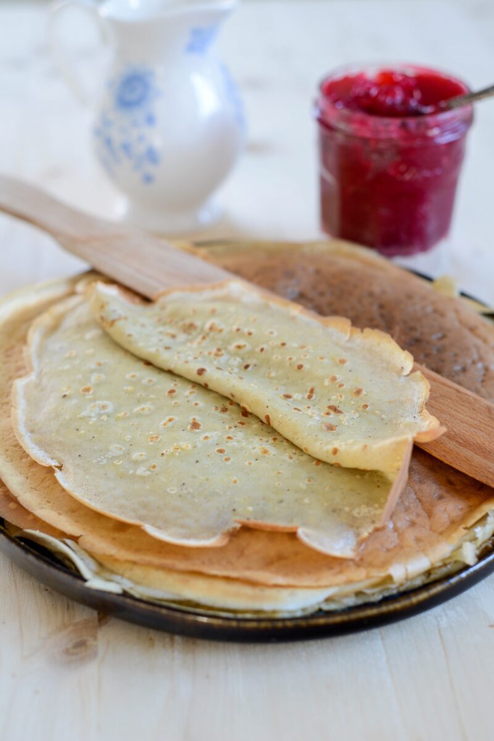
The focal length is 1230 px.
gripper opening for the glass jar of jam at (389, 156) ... 0.083 m
